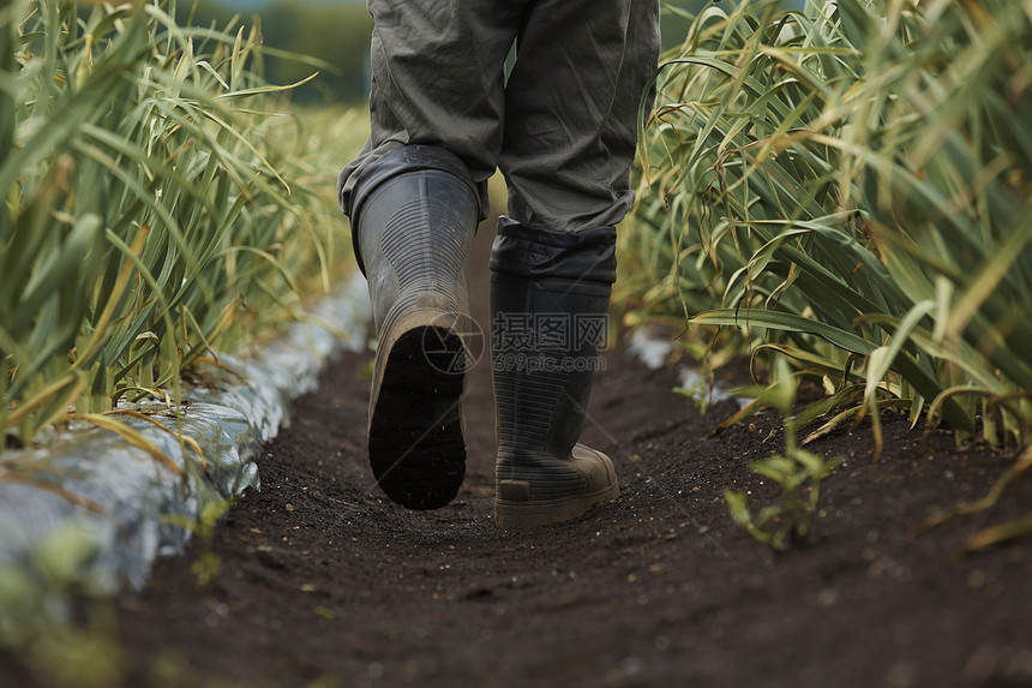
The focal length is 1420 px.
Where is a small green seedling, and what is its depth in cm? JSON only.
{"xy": [784, 473], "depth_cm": 140.7}
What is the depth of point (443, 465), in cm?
164.3
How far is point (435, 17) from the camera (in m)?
1.634
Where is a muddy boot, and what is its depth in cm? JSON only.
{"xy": [415, 318], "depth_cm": 150.7}
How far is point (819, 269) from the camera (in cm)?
162.5
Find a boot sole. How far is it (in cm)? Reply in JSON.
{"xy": [419, 413], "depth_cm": 157.8}
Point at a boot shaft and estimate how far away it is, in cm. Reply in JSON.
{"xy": [546, 339], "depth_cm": 173.1}
